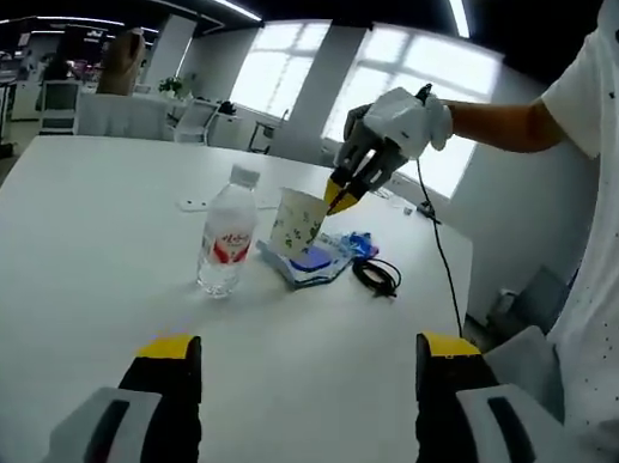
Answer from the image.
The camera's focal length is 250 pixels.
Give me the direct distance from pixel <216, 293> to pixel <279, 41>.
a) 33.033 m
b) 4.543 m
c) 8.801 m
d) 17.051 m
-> b) 4.543 m
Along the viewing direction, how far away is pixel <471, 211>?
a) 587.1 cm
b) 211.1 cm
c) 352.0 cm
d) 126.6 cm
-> b) 211.1 cm
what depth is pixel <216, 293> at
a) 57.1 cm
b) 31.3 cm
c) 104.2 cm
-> b) 31.3 cm
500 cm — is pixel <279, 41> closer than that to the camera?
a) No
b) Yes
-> b) Yes
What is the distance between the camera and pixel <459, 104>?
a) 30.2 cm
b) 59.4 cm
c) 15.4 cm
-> a) 30.2 cm
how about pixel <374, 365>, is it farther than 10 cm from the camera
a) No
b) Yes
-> b) Yes
